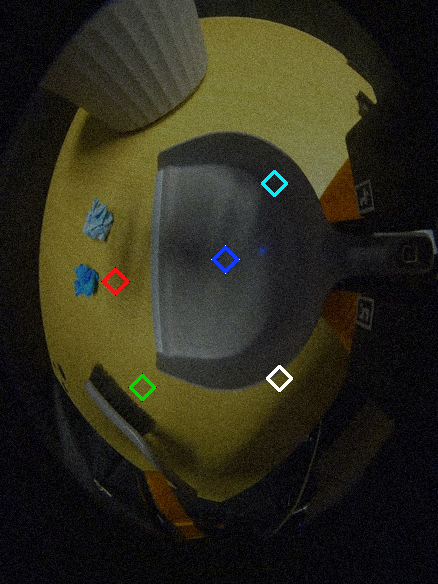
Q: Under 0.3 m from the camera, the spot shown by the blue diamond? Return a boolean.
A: True
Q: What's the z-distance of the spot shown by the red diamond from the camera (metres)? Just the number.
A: 0.212
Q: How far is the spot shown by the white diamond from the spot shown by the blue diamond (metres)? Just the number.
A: 0.145
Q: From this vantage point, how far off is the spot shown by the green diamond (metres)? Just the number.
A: 0.240
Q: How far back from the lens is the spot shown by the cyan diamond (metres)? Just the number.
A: 0.128
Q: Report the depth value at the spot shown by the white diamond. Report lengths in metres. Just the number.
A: 0.192
